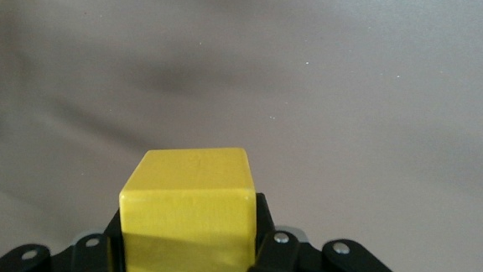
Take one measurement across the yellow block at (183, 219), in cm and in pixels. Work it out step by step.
True size ~ 4.9 cm
Edge pixels: (121, 219), (255, 219)
Apparent size = 255 - 121 = 134 px
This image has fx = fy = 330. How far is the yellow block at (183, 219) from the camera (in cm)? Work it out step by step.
Depth = focal length * true size / apparent size = 330 * 4.9 / 134 = 12.1 cm
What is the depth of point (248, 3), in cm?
34.1
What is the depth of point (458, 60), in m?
0.310
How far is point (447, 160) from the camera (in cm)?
34.6
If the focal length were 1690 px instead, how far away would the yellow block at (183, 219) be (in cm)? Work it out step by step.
Depth = focal length * true size / apparent size = 1690 * 4.9 / 134 = 61.8 cm
